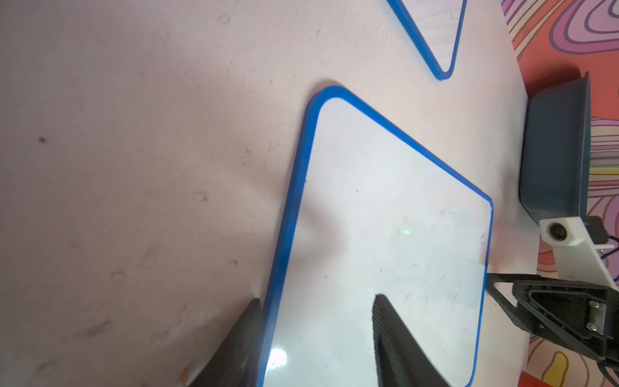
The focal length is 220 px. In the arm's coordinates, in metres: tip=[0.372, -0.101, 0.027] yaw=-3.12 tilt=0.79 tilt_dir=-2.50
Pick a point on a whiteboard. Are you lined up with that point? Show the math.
Whiteboard: pixel (388, 222)
Where the gripper would land if it went straight down: (290, 297)
Gap right in the picture ~ 0.079 m
Gap up in the picture ~ 0.027 m
Picture right, in the arm's axes = (cos(yaw), sin(yaw)) = (cos(-3.12), sin(-3.12)) = (-1.000, -0.022)
Picture up, in the arm's axes = (-sin(yaw), cos(yaw)) = (0.022, -1.000)
Move = gap right * picture right + gap up * picture up = 0.079 * (-1.000, -0.022) + 0.027 * (0.022, -1.000) = (-0.078, -0.029) m
Goal = tip + move = (0.372, -0.101) + (-0.078, -0.029) = (0.294, -0.130) m
Length of the move = sqrt((-0.078)**2 + (-0.029)**2) = 0.083 m
Lined up (within 0.02 m)? 0.083 >= 0.02, so no
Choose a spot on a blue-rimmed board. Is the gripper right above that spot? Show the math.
Blue-rimmed board: pixel (430, 19)
Where the gripper would land if it went straight down: (290, 297)
Gap right in the picture ~ 0.134 m
Gap up in the picture ~ 0.179 m
Picture right, in the arm's axes = (cos(yaw), sin(yaw)) = (cos(-3.12), sin(-3.12)) = (-1.000, -0.022)
Picture up, in the arm's axes = (-sin(yaw), cos(yaw)) = (0.022, -1.000)
Move = gap right * picture right + gap up * picture up = 0.134 * (-1.000, -0.022) + 0.179 * (0.022, -1.000) = (-0.130, -0.182) m
Goal = tip + move = (0.372, -0.101) + (-0.130, -0.182) = (0.242, -0.283) m
Length of the move = sqrt((-0.130)**2 + (-0.182)**2) = 0.224 m
Lined up (within 0.02 m)? 0.224 >= 0.02, so no
